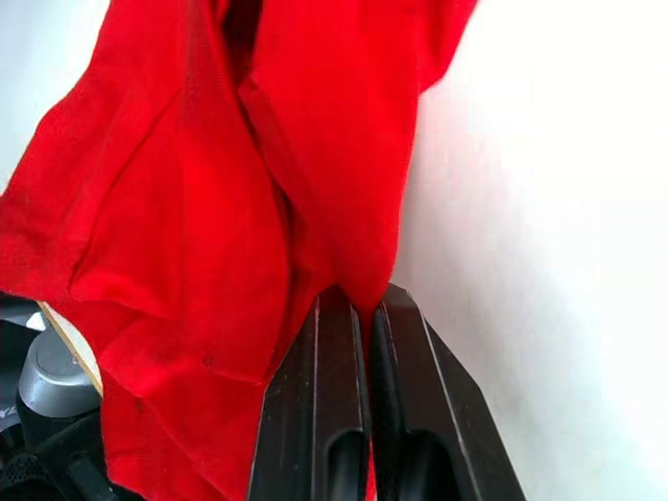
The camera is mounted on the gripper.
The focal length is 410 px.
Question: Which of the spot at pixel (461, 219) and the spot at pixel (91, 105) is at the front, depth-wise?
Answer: the spot at pixel (461, 219)

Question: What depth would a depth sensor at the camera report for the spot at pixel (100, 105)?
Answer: around 156 mm

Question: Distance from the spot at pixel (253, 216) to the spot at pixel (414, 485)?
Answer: around 71 mm

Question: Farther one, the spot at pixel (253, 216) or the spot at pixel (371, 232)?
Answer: the spot at pixel (253, 216)

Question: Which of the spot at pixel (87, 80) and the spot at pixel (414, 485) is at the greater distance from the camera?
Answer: the spot at pixel (87, 80)

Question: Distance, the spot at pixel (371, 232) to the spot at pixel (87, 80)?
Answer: around 142 mm

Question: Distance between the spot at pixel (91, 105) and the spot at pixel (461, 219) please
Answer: around 145 mm

